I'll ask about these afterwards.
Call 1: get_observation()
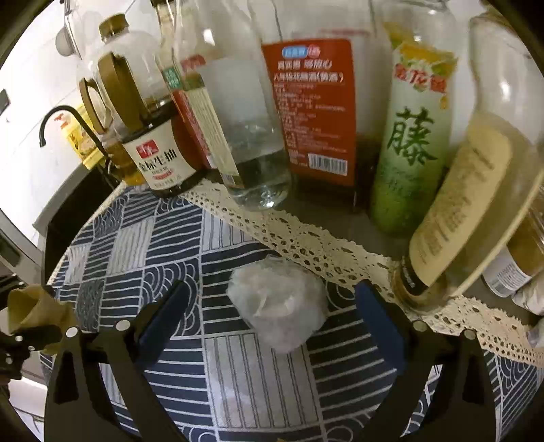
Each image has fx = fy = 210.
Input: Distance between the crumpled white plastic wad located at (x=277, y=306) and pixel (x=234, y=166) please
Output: 108 mm
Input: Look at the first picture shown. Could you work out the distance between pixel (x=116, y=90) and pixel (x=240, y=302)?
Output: 223 mm
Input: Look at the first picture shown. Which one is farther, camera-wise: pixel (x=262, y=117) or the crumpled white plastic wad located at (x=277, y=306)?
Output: pixel (x=262, y=117)
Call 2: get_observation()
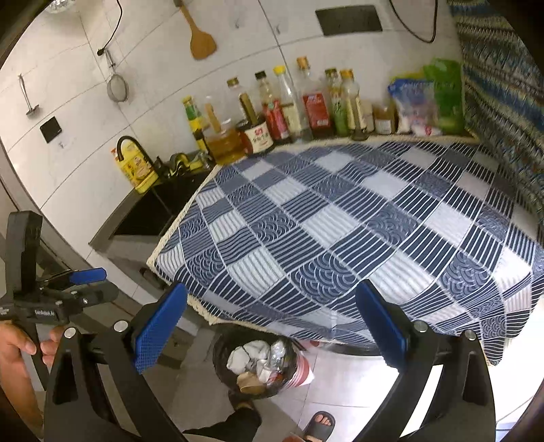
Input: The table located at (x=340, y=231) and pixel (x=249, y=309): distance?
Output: 220 mm
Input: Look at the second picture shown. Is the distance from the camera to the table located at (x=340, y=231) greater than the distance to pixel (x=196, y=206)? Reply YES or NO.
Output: NO
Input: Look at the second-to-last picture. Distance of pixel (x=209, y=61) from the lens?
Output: 98 mm
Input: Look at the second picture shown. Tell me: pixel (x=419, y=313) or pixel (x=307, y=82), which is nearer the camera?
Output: pixel (x=419, y=313)
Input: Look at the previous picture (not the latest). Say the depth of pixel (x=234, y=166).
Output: 159 mm
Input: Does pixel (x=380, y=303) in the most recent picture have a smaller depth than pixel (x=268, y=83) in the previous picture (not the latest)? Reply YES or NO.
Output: YES
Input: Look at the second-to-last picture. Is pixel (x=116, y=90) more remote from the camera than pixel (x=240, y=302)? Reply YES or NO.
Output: YES
